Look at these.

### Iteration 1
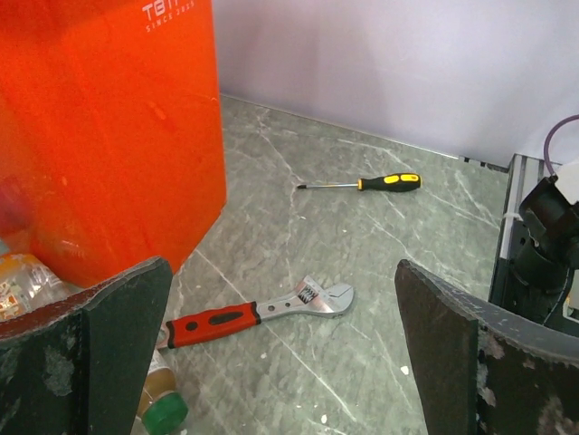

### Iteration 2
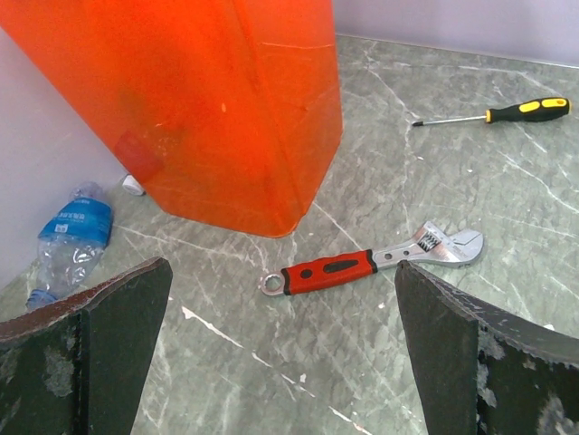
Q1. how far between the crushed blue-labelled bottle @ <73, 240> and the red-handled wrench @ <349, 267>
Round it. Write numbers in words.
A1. Thirty-nine centimetres.

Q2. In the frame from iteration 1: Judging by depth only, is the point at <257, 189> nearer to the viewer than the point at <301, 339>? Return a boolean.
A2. False

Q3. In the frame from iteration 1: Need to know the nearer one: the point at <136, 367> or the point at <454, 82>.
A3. The point at <136, 367>.

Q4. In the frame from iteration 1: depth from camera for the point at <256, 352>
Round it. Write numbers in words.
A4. Forty-five centimetres.

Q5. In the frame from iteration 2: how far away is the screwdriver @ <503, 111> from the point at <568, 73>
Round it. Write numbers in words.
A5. Fifteen centimetres.

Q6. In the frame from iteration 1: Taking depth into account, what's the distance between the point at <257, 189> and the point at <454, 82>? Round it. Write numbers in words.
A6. Thirty-nine centimetres.

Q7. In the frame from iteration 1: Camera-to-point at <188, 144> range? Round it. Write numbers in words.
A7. Forty-six centimetres.

